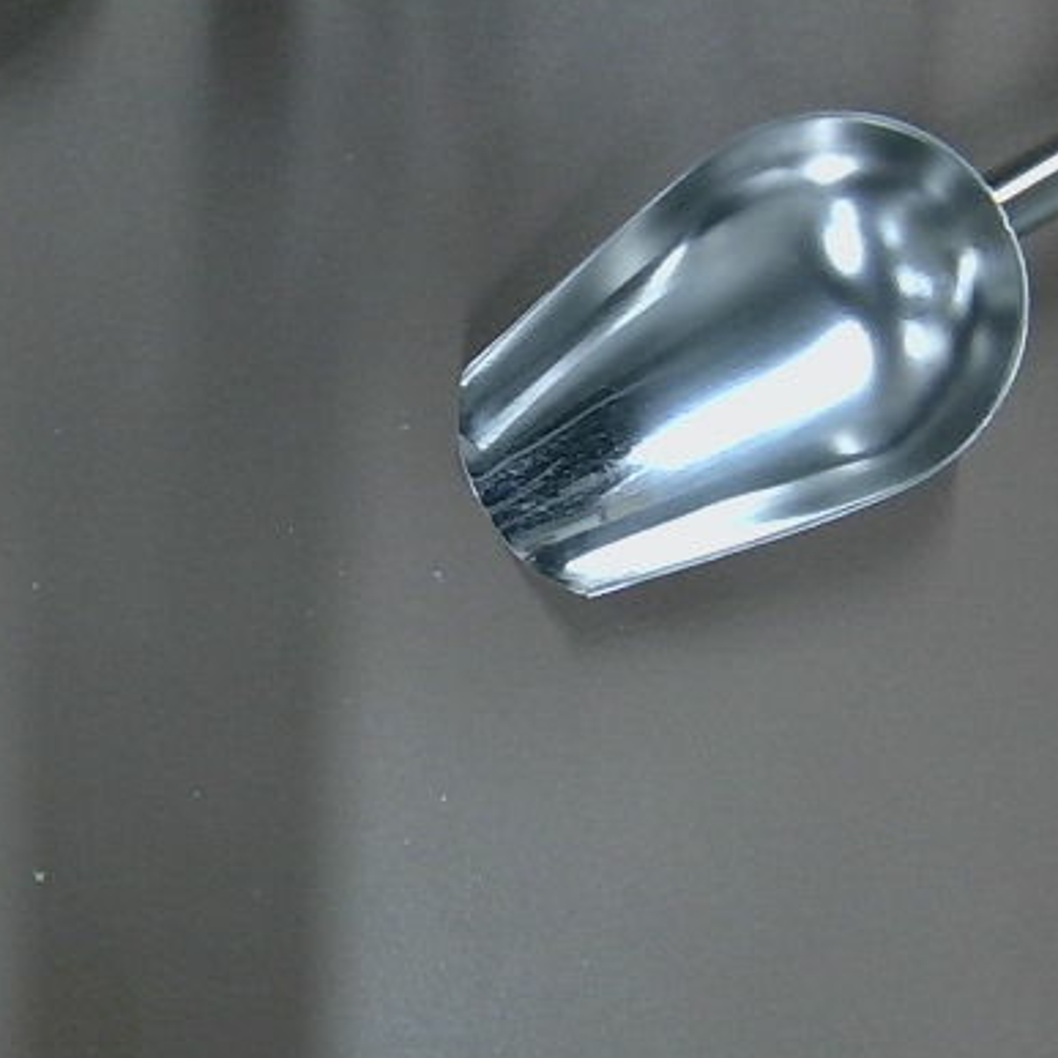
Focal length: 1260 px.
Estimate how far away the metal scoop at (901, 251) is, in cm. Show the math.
Real span ≈ 8.8 cm
Opposite edges: (853, 113), (969, 443)
Span in the image = √((969 - 853)² + (443 - 113)²) = 350 px
Distance = focal length × real span / span in the image = 1260 × 8.8 / 350 = 31.7 cm
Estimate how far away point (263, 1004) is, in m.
0.363
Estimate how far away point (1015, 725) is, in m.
0.355
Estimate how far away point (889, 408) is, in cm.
32.7
